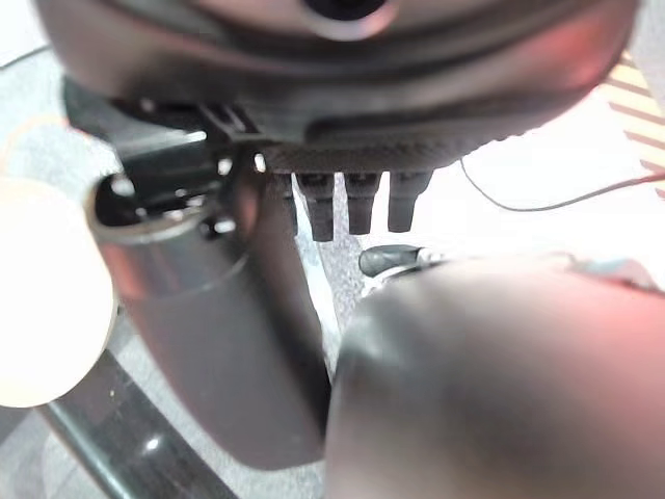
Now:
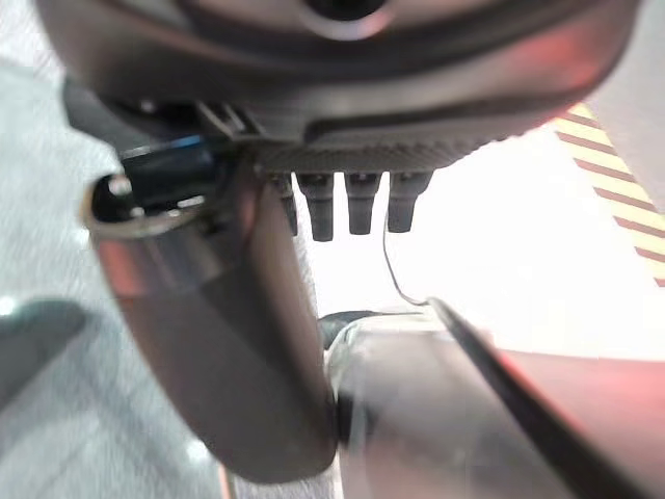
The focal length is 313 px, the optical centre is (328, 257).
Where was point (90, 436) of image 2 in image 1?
hidden
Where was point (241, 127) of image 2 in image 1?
on the gripper
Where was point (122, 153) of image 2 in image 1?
on the gripper
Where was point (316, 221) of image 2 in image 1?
on the gripper
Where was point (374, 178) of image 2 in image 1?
on the gripper
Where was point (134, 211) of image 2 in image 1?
on the gripper
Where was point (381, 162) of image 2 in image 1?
on the gripper
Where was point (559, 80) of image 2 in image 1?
on the gripper
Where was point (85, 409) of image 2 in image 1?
hidden
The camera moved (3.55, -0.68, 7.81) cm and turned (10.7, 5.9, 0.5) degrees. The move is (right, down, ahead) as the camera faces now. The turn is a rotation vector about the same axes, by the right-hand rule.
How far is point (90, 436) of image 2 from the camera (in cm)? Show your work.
In image 1: hidden, so can't triangulate
Depth ≈ 49.4 cm
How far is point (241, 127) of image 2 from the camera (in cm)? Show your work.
In image 1: it moves with the camera, so can't triangulate
Depth ≈ 5.3 cm
